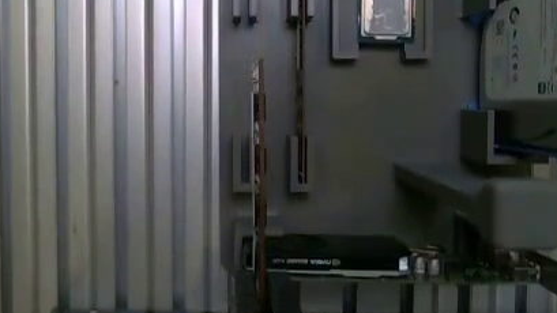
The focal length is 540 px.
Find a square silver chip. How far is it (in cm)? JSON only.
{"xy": [386, 6], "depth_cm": 34.1}
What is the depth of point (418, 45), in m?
0.34
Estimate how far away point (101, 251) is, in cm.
36.7
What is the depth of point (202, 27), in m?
0.36
